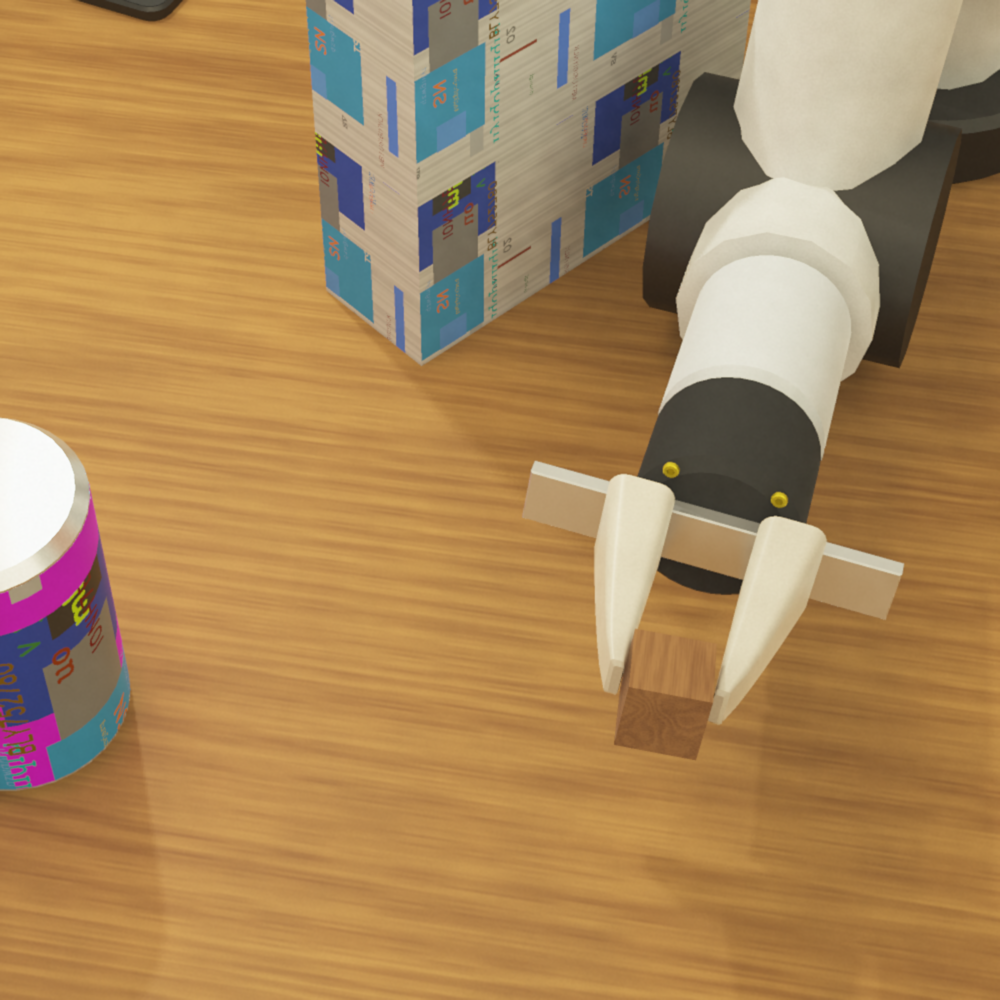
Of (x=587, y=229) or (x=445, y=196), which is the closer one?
(x=445, y=196)

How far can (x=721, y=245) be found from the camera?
73.4cm

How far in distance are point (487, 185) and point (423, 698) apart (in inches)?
7.85

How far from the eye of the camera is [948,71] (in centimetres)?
88.8

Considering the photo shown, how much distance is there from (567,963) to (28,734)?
7.35 inches

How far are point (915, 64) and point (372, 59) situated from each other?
0.620 ft

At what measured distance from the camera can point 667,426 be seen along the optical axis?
665 millimetres

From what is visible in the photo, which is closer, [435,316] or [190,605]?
[190,605]

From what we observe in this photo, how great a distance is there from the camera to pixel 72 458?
0.65 meters

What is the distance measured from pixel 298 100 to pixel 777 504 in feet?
1.29

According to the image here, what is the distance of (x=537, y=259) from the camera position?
84.6cm

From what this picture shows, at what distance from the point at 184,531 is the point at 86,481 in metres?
0.13

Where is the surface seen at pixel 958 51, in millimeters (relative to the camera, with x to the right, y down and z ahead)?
(192, -188, 880)

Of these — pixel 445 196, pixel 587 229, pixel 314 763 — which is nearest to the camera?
pixel 314 763

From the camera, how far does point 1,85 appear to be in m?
0.95

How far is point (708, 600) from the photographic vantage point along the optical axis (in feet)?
2.48

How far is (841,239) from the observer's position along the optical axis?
0.73 metres

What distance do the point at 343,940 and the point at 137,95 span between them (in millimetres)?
438

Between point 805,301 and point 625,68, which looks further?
point 625,68

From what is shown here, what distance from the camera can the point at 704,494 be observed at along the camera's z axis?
644 millimetres

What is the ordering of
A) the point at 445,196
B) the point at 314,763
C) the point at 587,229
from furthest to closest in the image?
1. the point at 587,229
2. the point at 445,196
3. the point at 314,763

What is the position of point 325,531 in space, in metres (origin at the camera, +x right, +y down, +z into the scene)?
(-0.064, 0.012, 0.775)

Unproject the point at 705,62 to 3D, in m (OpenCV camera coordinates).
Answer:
(0.083, -0.177, 0.849)
